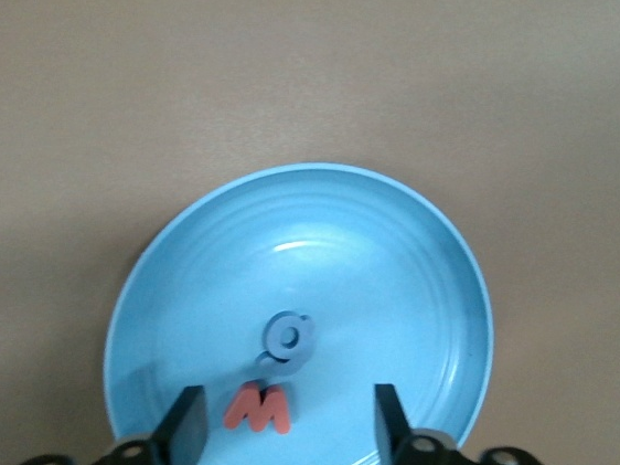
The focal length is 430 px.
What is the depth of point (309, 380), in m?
0.234
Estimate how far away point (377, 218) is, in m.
0.229
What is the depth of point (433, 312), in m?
0.243
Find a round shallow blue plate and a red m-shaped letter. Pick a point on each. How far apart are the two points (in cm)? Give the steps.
Round shallow blue plate: at (339, 245), depth ≈ 23.0 cm
Red m-shaped letter: at (247, 405), depth ≈ 22.1 cm
Offset in the image plane ≈ 9.6 cm
Depth offset = 23.0 - 22.1 = 0.9 cm
Total distance = √(offset in the image plane² + depth offset²) = √(9.6² + 0.9²) = 9.6 cm
